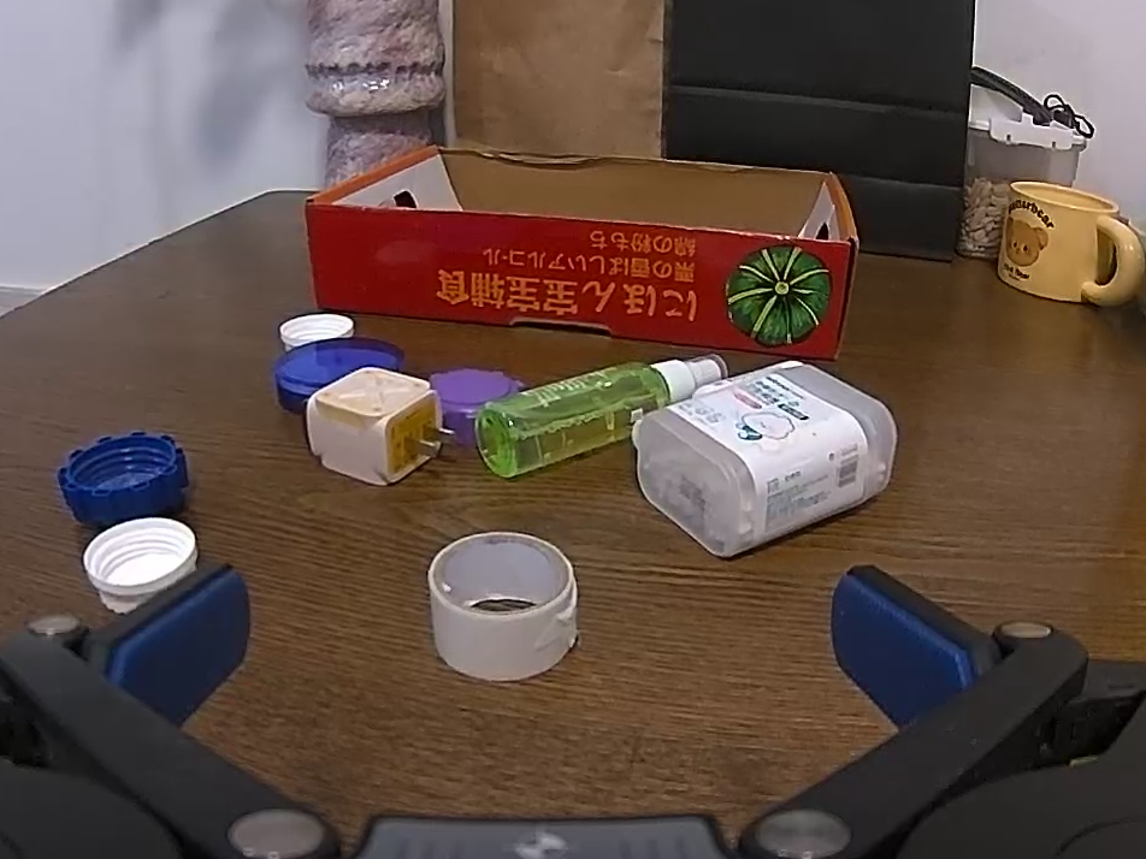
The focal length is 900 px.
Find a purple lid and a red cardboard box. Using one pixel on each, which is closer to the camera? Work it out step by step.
Purple lid: at (458, 402), depth: about 39.7 cm
Red cardboard box: at (692, 255), depth: about 48.8 cm
Depths: 39.7 < 48.8
Closer: purple lid
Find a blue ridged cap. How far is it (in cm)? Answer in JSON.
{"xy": [123, 478], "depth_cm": 34.2}
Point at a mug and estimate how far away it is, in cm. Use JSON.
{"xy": [1059, 233], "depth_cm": 60.1}
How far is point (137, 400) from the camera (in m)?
0.437
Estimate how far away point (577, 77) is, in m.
0.776
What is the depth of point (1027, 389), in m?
0.459
